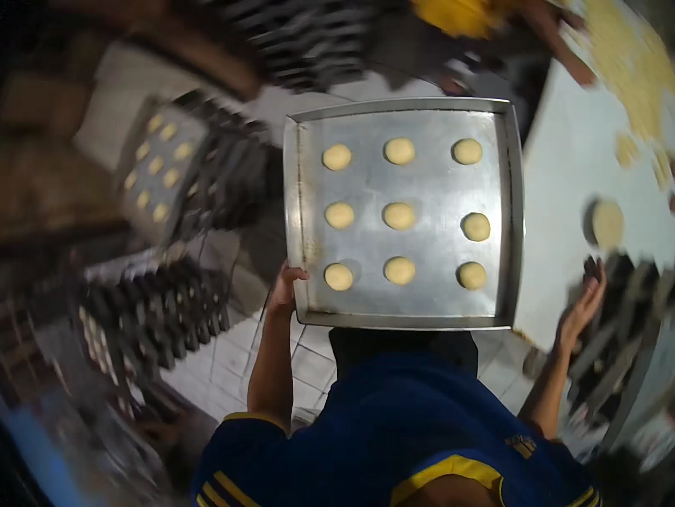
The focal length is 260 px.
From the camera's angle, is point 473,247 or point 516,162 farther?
point 473,247

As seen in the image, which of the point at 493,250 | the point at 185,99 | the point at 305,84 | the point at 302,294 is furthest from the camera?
the point at 305,84

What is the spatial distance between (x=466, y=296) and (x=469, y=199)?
7.85 inches

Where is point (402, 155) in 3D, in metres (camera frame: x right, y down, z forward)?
(0.123, -0.191, 0.473)

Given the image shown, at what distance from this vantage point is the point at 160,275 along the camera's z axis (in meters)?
1.30

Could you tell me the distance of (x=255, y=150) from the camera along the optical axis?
1.06 meters

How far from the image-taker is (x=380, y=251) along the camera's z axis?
0.53m

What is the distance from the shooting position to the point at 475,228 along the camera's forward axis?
44.0 centimetres

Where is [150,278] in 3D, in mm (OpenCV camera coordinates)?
(-1053, 136, 1199)

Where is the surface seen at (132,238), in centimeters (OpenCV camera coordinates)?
(-93.3, -7.1, 92.4)

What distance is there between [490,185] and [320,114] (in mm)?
379

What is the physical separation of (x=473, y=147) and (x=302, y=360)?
1.59m

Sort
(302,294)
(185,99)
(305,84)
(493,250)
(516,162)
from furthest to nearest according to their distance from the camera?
(305,84), (185,99), (302,294), (493,250), (516,162)

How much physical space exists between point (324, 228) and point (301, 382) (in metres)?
1.51

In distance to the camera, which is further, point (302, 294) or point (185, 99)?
point (185, 99)

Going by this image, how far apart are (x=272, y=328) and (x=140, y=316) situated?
0.96 meters

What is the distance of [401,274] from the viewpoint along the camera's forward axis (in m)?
0.51

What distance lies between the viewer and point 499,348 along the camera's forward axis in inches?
53.83

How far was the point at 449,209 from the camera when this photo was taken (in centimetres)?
47.8

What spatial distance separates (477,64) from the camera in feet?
3.31

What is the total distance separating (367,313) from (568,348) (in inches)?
17.21

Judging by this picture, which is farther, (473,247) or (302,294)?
(302,294)

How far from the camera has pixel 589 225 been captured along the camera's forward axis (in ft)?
1.59
